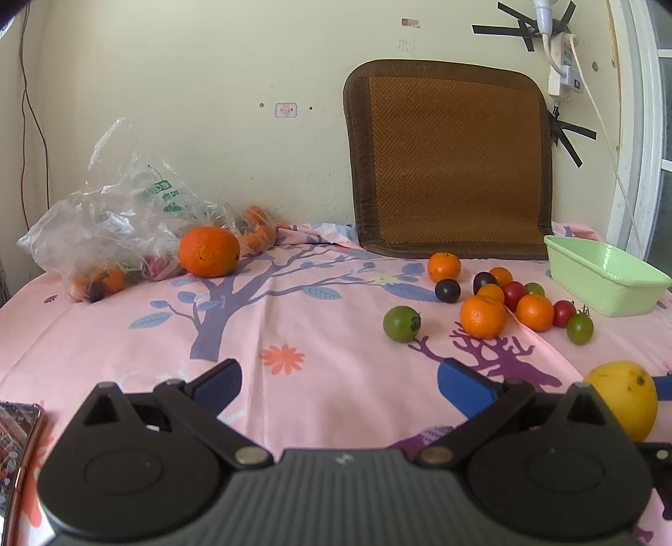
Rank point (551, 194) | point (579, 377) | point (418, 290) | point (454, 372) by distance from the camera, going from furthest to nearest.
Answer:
1. point (551, 194)
2. point (418, 290)
3. point (579, 377)
4. point (454, 372)

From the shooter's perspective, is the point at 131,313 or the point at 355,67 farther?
the point at 355,67

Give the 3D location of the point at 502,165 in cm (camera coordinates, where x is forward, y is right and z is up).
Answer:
(46.3, 27.6, 21.5)

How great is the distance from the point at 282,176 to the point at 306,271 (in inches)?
7.65

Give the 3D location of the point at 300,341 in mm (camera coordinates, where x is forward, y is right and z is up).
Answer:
(240, -33, -40)

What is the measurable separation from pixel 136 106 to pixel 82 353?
426 millimetres

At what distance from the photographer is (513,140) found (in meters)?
0.45

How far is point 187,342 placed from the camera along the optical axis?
0.752 feet

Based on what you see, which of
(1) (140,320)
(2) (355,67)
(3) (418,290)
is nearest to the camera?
(1) (140,320)

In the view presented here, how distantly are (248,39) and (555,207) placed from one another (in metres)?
0.65

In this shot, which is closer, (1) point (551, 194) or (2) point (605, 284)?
(2) point (605, 284)

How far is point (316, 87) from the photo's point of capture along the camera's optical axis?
1.351 ft

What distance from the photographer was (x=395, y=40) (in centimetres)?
38.1

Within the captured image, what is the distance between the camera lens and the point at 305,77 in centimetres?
40.3

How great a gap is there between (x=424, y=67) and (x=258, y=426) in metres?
0.52

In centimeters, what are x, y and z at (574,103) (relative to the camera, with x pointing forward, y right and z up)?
(42.7, 47.7, 38.5)

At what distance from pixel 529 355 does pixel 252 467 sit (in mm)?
235

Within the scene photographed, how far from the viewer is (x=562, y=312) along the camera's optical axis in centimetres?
24.4

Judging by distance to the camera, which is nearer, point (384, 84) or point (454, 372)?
point (454, 372)

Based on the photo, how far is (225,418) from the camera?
0.17 meters

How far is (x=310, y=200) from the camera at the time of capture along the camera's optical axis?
1.621 ft

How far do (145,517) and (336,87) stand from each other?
20.45 inches

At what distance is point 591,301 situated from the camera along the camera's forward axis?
0.29m
